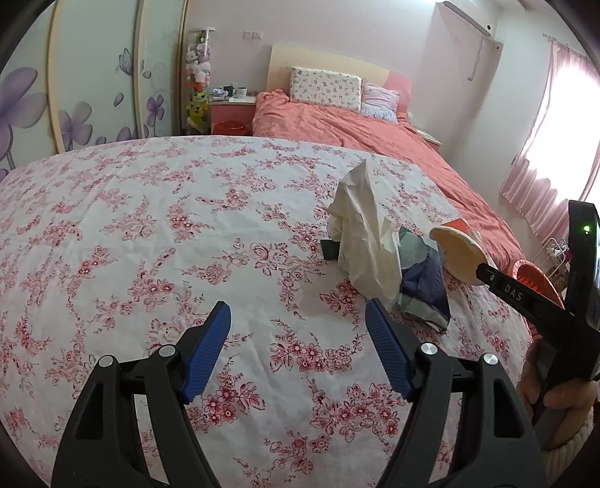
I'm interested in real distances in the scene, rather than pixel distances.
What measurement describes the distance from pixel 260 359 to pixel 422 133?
9.030ft

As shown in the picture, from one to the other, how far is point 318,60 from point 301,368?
236.8cm

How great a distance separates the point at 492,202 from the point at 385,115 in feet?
5.448

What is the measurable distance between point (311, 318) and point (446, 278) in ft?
0.540

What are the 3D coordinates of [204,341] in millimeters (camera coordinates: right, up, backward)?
(-37, -38, -81)

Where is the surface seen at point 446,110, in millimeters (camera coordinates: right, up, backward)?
(1862, 1692, -2110)

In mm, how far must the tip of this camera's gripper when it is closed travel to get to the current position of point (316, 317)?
42

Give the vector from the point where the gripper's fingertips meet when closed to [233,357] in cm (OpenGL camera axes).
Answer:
(-4.2, -3.8, -0.2)

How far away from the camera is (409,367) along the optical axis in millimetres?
66

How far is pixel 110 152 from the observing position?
0.292 metres

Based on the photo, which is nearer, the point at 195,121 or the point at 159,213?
the point at 159,213

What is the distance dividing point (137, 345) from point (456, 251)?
0.295 meters

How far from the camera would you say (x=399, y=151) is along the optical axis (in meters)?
1.341

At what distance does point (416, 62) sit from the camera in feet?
5.587

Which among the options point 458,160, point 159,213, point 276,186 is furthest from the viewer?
point 458,160

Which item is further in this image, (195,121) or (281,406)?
(195,121)

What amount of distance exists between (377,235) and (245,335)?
117mm

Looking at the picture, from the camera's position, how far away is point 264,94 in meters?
1.706

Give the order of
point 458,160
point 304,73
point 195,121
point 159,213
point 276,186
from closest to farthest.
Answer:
point 159,213 → point 276,186 → point 304,73 → point 195,121 → point 458,160

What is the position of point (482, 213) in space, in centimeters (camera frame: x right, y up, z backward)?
(100.8, 16.9, -97.4)

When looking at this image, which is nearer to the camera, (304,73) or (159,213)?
(159,213)

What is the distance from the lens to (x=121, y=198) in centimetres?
21.6

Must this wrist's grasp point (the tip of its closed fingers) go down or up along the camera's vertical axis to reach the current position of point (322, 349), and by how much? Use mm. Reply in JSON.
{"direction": "down", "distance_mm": 37}

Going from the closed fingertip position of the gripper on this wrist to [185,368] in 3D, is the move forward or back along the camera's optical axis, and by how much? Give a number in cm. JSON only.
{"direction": "back", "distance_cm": 6.6}

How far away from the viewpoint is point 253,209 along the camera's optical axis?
9.39 inches

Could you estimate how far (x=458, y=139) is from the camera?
2408mm

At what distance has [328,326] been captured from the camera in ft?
0.529
